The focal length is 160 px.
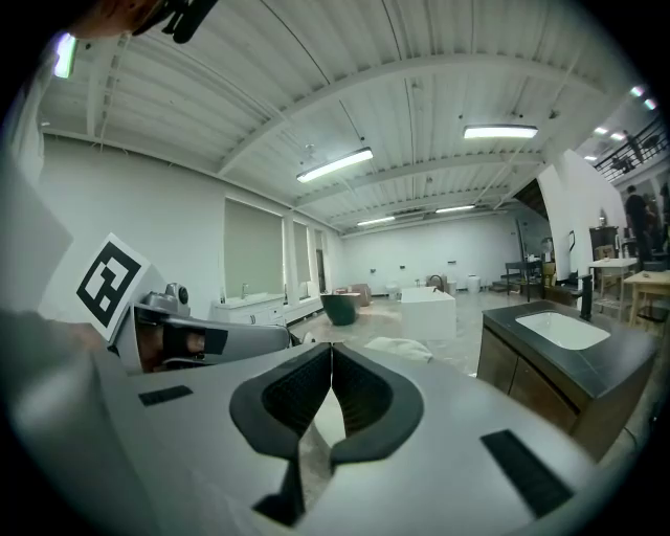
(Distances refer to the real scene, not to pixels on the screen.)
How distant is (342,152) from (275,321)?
9.582ft

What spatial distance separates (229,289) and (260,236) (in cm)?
122.6

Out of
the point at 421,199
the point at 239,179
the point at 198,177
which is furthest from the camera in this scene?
the point at 421,199

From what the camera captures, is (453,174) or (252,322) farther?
(453,174)

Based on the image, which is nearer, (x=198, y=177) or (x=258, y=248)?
(x=198, y=177)

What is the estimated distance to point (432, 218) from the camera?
4.610m

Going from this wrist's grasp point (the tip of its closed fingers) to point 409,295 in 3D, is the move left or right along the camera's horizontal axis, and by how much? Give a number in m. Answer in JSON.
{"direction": "right", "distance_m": 1.366}

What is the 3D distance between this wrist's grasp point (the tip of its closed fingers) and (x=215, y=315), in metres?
2.562

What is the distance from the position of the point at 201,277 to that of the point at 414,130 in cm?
363.8

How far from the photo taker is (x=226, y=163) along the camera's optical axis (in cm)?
177.3

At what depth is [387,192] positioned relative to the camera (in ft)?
11.875

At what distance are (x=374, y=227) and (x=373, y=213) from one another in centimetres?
76.0

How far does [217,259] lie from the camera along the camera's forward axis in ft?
6.856

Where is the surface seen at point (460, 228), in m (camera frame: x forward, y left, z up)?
(4.299, -4.173, 1.195)

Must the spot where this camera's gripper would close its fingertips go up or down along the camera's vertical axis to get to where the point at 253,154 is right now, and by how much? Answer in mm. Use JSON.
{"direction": "up", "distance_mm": 1717}

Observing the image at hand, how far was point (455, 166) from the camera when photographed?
2112 mm

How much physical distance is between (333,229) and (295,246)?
6.617 feet

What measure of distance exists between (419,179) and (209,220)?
4.135 m

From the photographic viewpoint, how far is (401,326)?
103.52 inches

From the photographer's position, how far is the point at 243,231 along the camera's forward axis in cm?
261.9

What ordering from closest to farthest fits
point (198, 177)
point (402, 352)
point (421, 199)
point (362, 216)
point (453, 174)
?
point (402, 352), point (198, 177), point (453, 174), point (421, 199), point (362, 216)

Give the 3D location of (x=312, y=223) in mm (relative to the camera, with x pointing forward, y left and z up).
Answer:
(4637, 615, 1253)

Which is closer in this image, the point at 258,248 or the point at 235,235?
the point at 235,235

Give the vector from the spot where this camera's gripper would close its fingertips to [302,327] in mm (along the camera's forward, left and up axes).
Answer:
(3111, 655, -1277)

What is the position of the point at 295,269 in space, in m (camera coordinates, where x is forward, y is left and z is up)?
(3.680, 0.882, -0.106)

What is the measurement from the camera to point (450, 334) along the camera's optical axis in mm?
1790

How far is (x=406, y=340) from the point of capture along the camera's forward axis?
1.012 m
